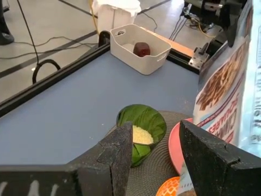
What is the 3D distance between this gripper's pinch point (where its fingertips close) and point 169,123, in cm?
36.9

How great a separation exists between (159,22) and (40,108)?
10.379ft

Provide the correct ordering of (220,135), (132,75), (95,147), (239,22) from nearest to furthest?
1. (95,147)
2. (220,135)
3. (239,22)
4. (132,75)

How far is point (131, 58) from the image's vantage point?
23.86 inches

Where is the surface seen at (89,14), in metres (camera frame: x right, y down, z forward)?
(-0.654, -1.313, 2.834)

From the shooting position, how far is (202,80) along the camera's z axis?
0.393m

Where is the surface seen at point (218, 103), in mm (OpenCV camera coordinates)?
(134, 9, 258)

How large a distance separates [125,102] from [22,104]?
0.830 feet

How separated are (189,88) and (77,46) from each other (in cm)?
187.2

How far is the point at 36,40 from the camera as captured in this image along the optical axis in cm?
211.5

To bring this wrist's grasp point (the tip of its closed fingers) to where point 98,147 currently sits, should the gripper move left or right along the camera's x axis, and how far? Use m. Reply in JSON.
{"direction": "left", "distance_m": 0.030}

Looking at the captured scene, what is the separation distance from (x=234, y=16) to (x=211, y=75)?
0.391 ft

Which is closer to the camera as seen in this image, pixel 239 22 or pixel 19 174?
pixel 19 174

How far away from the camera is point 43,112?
1.401ft

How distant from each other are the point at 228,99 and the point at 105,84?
1.244 feet

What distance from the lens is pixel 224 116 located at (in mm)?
213

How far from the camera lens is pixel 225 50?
337 mm

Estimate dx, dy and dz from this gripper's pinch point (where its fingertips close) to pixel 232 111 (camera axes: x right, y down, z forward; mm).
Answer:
(92, -5, 72)

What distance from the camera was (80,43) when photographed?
7.302 feet

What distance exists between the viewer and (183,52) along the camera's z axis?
76.3cm

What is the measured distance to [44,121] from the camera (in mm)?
409

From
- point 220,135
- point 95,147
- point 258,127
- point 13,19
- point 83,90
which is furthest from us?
point 13,19

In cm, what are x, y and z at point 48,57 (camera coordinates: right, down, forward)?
(-86.6, -43.1, 192.7)

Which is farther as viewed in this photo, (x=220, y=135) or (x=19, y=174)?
(x=220, y=135)

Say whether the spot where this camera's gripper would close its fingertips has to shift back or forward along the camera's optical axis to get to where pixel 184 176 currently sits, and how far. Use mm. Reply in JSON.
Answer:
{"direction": "forward", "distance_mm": 132}

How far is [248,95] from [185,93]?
17.09 inches

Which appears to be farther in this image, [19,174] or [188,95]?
[188,95]
